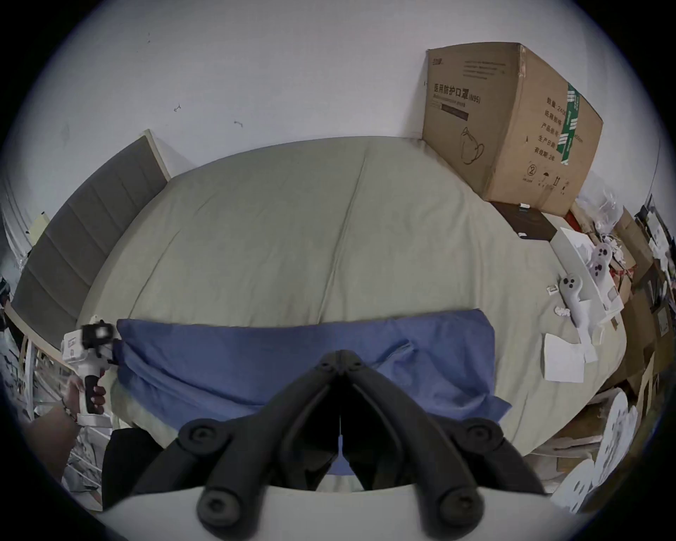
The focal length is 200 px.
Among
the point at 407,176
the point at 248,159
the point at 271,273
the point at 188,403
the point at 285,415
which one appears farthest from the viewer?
the point at 248,159

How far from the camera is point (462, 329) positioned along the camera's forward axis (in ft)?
0.78

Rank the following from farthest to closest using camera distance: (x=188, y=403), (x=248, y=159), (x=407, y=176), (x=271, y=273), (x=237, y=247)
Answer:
1. (x=248, y=159)
2. (x=407, y=176)
3. (x=237, y=247)
4. (x=271, y=273)
5. (x=188, y=403)

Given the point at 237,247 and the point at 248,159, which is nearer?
the point at 237,247

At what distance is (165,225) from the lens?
50.1 cm

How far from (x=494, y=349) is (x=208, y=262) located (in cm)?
53.6

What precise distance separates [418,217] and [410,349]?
0.29 m

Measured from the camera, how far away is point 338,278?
32.2cm

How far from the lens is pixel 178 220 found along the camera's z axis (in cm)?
50.3

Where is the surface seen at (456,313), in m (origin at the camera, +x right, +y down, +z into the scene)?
(0.176, 0.063, 0.260)

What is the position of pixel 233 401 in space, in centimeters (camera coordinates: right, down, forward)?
(-14.0, 17.6, 20.8)

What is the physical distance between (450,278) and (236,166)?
0.88m

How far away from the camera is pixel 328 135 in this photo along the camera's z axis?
0.84 meters

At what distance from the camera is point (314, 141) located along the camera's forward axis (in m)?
0.81

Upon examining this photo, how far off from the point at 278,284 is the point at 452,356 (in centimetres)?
28.4

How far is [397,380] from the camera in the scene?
0.696 ft

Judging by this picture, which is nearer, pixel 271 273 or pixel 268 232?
pixel 271 273

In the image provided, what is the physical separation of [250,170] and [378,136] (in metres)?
0.62

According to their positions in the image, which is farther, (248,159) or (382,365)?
(248,159)

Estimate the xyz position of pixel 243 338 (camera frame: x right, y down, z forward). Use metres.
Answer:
(-0.141, 0.100, 0.265)

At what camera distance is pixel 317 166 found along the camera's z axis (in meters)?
0.60

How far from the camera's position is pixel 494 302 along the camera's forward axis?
0.27 metres

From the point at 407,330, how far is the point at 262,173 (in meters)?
0.67
